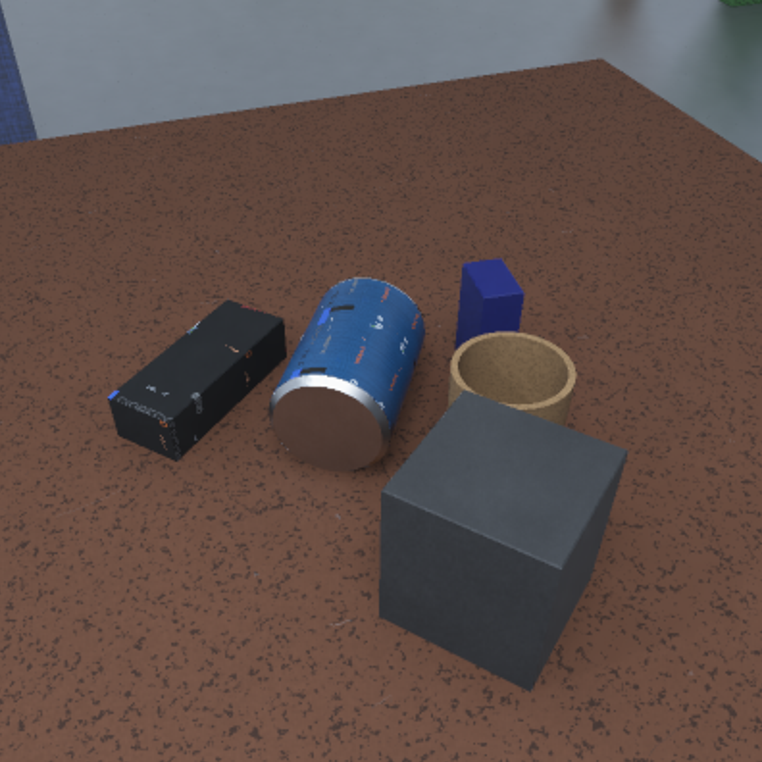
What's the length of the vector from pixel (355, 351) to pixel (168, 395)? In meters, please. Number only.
0.122
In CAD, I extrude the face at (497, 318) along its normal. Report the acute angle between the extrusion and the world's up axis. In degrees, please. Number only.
90
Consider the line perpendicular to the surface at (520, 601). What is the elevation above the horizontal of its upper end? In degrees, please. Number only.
0
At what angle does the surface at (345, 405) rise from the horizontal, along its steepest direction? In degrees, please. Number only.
89
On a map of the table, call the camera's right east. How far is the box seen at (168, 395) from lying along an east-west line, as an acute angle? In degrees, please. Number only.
61
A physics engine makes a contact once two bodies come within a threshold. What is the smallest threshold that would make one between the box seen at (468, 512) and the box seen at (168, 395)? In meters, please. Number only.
0.166
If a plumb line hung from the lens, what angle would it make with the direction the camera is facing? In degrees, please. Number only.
51
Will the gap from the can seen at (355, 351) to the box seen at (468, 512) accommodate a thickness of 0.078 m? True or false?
false
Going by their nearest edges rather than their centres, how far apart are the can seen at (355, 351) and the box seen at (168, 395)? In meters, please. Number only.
0.024
